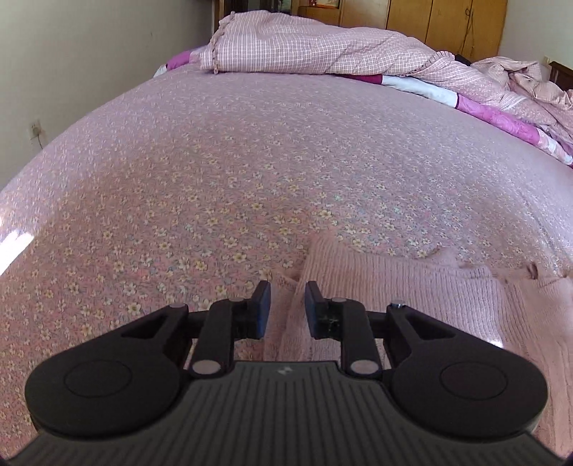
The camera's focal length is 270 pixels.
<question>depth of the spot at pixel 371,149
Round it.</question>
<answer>Approximately 0.40 metres.</answer>
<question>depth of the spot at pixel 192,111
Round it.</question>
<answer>Approximately 0.46 metres.</answer>
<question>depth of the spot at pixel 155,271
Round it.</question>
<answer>Approximately 0.21 metres.</answer>
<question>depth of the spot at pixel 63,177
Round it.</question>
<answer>Approximately 0.30 metres.</answer>
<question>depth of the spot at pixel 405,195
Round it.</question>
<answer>Approximately 0.32 metres.</answer>
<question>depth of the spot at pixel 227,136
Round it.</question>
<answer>Approximately 0.39 metres.</answer>
